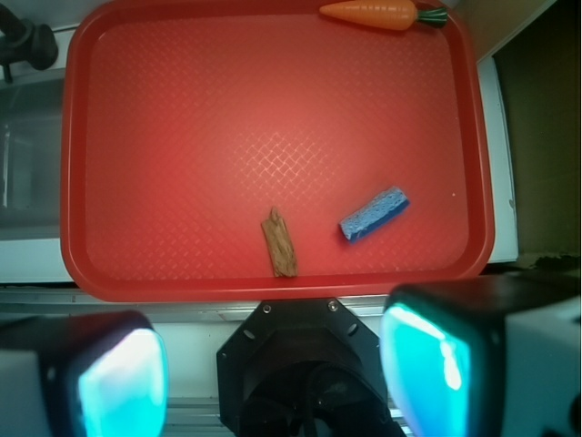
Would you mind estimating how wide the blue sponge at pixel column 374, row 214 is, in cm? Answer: 2.4 centimeters.
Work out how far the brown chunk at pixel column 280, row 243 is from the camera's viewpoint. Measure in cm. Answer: 28.0 centimeters.
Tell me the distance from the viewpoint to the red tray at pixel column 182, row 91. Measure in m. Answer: 0.293 meters.
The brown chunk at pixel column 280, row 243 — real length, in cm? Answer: 6.4 centimeters.
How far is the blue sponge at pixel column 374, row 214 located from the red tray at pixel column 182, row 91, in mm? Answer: 221 millimeters.
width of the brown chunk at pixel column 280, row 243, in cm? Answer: 2.4 centimeters.
